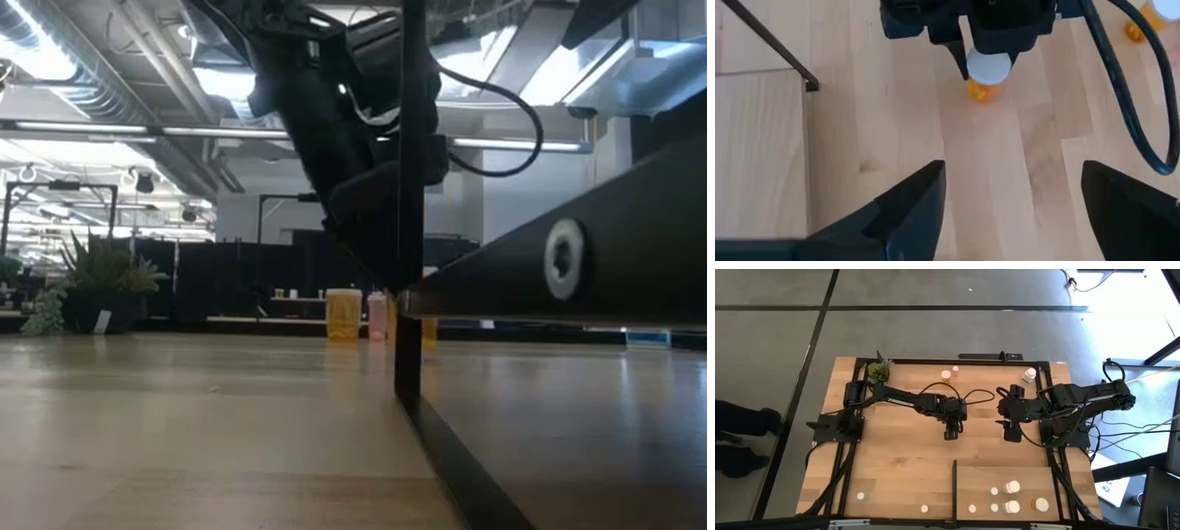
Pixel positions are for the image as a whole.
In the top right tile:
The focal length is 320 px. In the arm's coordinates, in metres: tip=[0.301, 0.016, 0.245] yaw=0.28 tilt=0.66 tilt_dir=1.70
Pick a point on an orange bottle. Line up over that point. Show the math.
Orange bottle: pixel (985, 75)
Going straight down, the gripper lands at: (968, 207)
Error right in the image ≈ 0.010 m
Error up in the image ≈ 0.127 m
Image right, in the arm's axes = (cos(yaw), sin(yaw)) = (cos(0.28), sin(0.28)) = (0.961, 0.276)
Image up, in the arm's axes = (-sin(yaw), cos(yaw)) = (-0.276, 0.961)
Move = error right · image right + error up · image up = 0.010 · (0.961, 0.276) + 0.127 · (-0.276, 0.961) = (-0.025, 0.125) m
New position = tip + move = (0.301, 0.016) + (-0.025, 0.125) = (0.276, 0.141) m
Distance to move = √((-0.025)² + 0.125²) = 0.127 m
Lined up to begin with (within 0.02 m)? 0.127 ≥ 0.02, so no
